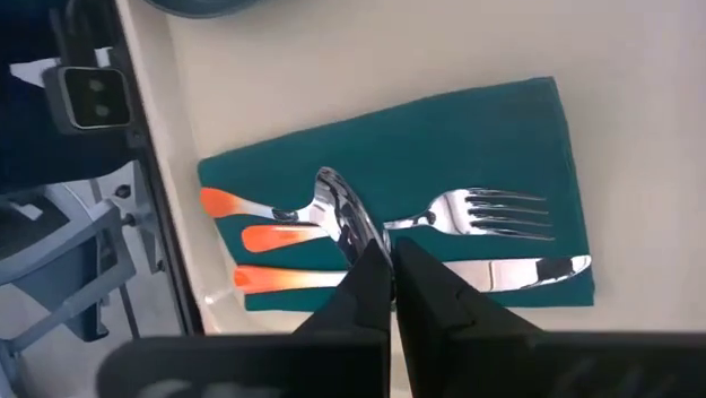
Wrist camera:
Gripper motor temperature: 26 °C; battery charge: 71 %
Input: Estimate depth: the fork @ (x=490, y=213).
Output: 19.0 cm.
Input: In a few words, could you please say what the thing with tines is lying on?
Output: On a cloth
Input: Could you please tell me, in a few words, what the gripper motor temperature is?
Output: 26 °C
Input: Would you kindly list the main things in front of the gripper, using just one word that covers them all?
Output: Cutlery
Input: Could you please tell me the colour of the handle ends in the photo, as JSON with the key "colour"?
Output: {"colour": "orange"}
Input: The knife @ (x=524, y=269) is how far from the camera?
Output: 19.3 cm.
